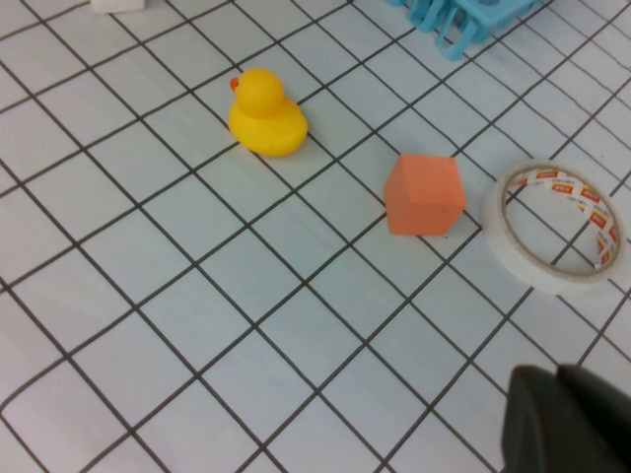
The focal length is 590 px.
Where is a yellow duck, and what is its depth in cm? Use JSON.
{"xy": [266, 120], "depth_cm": 36.6}
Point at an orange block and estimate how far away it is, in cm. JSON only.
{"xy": [424, 192], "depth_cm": 35.2}
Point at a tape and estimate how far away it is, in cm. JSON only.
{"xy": [535, 271], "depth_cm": 37.1}
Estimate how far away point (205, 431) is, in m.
0.293
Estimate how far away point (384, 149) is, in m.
0.411
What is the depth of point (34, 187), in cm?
33.7
